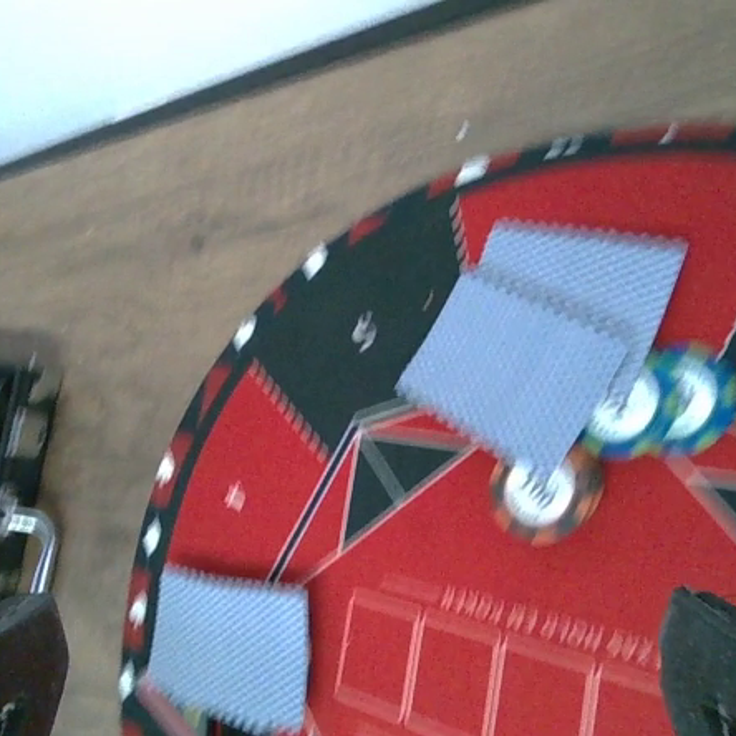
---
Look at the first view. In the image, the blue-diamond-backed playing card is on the left.
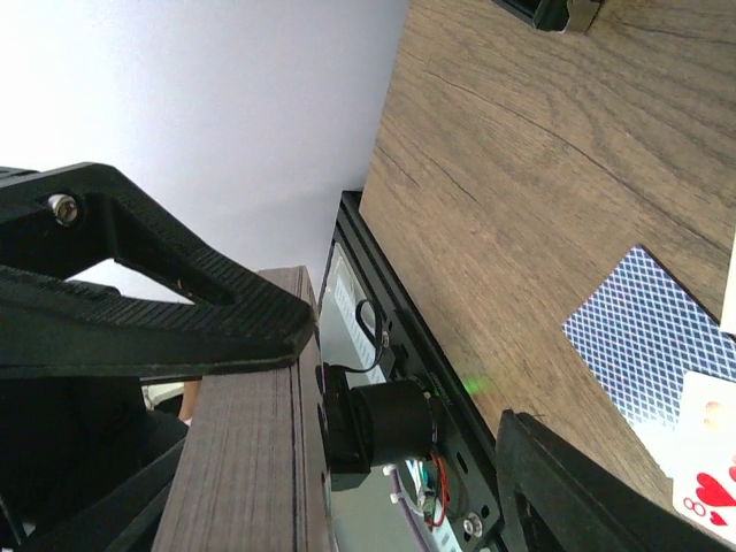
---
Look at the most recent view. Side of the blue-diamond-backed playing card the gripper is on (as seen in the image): left
